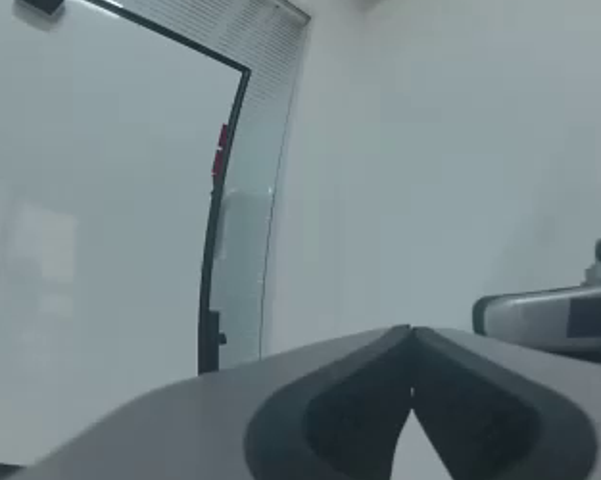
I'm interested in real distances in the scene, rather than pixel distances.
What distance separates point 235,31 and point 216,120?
0.618 m

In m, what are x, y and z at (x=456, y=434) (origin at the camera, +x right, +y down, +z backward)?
(0.044, 0.067, -0.079)

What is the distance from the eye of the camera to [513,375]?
0.059 metres

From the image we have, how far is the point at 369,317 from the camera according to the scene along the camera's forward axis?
1012 mm

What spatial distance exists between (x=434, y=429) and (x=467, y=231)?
2.548 feet

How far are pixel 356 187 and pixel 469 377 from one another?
1.122m

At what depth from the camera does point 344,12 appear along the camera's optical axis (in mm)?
1241

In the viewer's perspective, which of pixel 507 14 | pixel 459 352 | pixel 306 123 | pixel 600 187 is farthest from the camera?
pixel 306 123

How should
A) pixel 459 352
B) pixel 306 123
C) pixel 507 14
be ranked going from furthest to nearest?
1. pixel 306 123
2. pixel 507 14
3. pixel 459 352

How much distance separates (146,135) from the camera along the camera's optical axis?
0.602 meters

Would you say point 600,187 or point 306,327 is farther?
point 306,327

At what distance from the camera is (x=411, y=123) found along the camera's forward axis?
3.106 ft

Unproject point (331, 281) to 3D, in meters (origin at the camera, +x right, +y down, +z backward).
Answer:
(0.116, 0.164, -1.170)

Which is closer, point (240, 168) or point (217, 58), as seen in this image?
point (217, 58)

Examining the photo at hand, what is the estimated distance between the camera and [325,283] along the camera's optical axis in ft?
3.788

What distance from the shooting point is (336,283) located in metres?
1.183

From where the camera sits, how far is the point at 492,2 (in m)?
0.681

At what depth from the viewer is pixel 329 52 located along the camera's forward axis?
1195mm

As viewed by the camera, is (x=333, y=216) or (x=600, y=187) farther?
(x=333, y=216)

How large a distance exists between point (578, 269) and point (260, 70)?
1.261 m

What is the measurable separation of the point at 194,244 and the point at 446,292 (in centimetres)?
66.5

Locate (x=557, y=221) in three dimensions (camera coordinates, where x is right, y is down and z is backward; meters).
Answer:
(0.619, -0.020, -0.525)

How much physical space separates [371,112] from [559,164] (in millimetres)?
801
